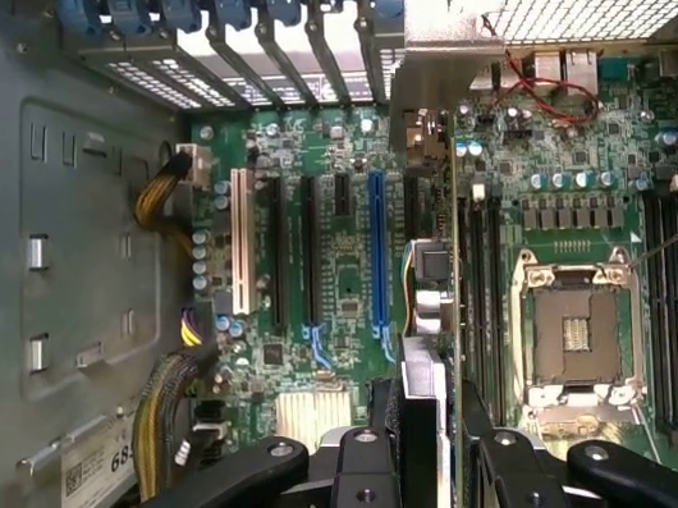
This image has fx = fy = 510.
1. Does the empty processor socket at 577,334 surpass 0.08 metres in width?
no
